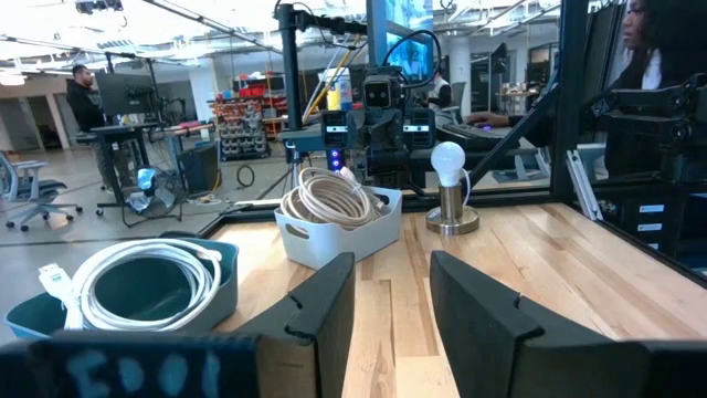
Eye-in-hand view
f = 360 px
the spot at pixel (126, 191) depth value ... 10.9ft.
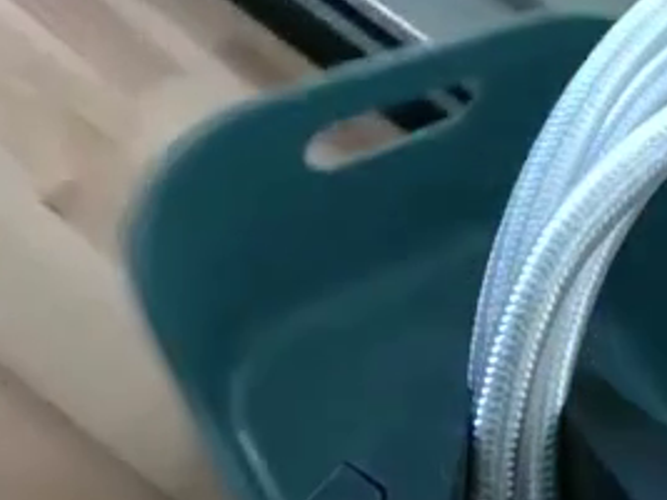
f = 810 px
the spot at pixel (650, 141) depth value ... 0.3ft.
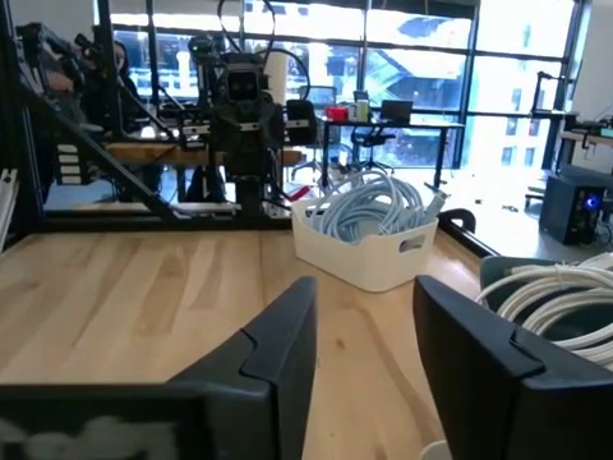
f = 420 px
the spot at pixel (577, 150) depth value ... 11.2ft.
